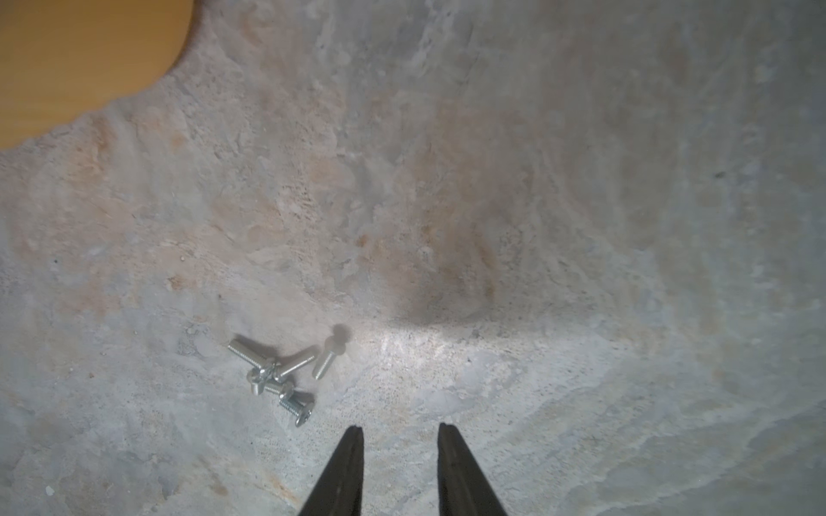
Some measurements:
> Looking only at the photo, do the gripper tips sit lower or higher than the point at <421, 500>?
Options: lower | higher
higher
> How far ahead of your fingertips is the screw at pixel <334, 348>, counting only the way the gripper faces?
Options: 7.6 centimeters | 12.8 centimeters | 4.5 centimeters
4.5 centimeters
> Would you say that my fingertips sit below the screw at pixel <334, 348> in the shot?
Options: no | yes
yes
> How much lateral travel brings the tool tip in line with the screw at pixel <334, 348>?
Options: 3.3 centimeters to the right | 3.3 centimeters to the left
3.3 centimeters to the left
